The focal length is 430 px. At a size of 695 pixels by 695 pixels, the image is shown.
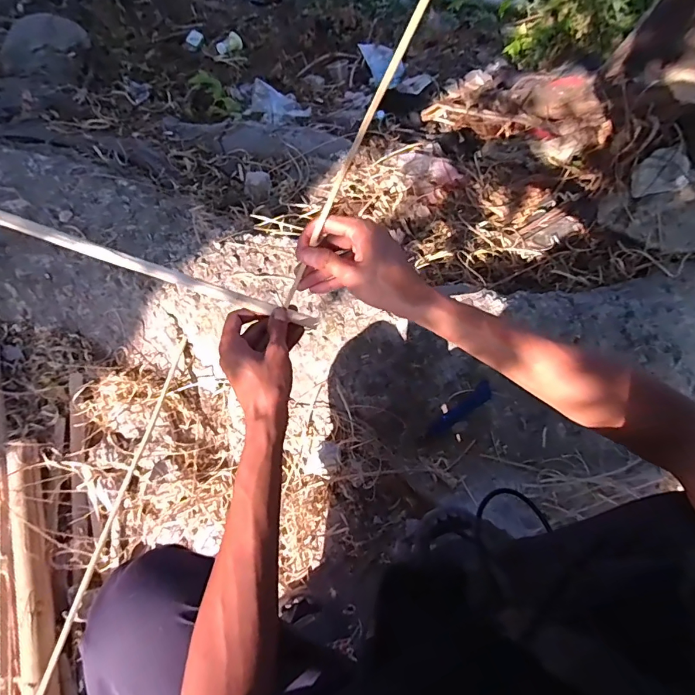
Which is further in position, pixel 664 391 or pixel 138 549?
pixel 138 549

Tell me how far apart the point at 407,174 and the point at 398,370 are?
658 millimetres

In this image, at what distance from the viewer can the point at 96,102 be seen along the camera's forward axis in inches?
55.51

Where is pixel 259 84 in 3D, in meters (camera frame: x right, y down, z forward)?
(-0.316, -0.942, 1.548)

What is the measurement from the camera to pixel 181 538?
759 millimetres

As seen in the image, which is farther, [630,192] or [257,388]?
[630,192]

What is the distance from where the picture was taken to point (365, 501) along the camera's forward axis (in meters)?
0.811

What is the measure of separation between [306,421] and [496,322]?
50.5 centimetres

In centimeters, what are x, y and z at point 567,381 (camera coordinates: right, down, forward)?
(20.4, 3.1, 40.1)

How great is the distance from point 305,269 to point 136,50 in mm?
1812

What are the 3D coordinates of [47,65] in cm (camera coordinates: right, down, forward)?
(-107.3, -100.8, 154.3)

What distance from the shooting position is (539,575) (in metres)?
0.445

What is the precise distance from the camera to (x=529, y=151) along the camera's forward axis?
4.202ft

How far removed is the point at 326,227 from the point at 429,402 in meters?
0.469

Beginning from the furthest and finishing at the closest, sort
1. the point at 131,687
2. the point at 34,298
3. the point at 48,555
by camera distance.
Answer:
the point at 34,298, the point at 48,555, the point at 131,687

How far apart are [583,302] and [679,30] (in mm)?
733

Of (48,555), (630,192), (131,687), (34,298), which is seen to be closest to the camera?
(131,687)

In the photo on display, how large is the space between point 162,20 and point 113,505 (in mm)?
2481

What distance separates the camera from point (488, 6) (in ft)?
7.165

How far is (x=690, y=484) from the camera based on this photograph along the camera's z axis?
350 millimetres

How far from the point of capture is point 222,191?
1.221 meters

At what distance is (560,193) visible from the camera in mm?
1107

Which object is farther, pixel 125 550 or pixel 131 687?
pixel 125 550
